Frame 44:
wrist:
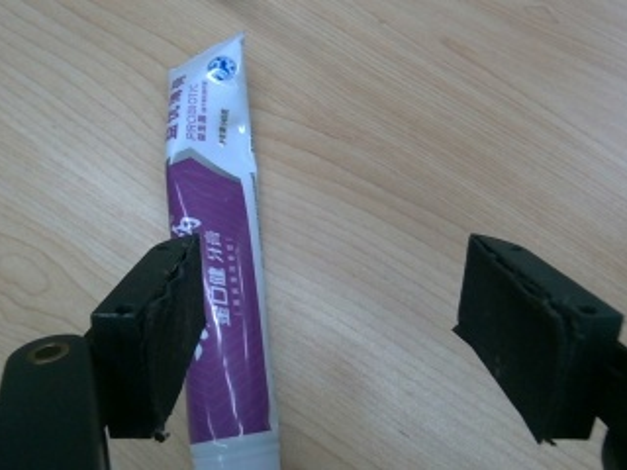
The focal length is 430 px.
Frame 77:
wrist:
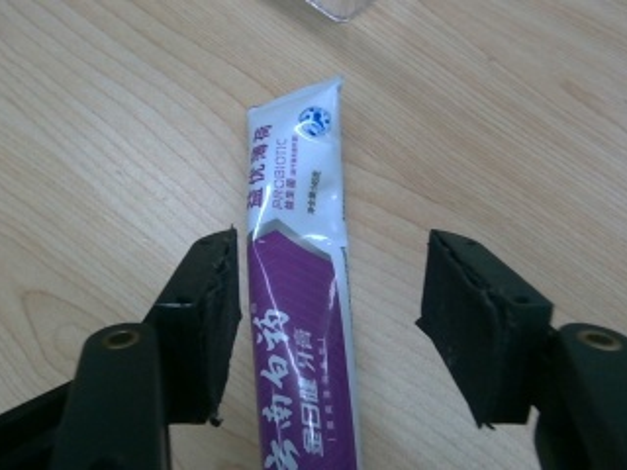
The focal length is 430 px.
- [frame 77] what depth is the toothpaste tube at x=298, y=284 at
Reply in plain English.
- About 0.146 m.
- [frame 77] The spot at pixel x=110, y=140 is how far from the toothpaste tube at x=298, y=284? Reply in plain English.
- roughly 0.108 m
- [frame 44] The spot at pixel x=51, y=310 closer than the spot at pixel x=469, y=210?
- yep
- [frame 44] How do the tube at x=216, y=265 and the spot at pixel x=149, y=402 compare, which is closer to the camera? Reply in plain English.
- Pretty sure it's the spot at pixel x=149, y=402.
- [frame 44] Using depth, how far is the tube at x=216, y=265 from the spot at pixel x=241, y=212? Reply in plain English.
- Close to 0.026 m.
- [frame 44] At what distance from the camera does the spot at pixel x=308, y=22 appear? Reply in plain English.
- Close to 0.235 m.
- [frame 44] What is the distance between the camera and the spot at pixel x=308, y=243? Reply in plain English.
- 0.188 m from the camera.
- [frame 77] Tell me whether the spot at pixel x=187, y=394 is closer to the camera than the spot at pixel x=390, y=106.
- yep
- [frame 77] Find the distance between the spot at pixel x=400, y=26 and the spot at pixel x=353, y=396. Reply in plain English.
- Best guess: 0.175 m.
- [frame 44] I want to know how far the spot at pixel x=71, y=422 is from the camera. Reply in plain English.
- Depth: 0.052 m.
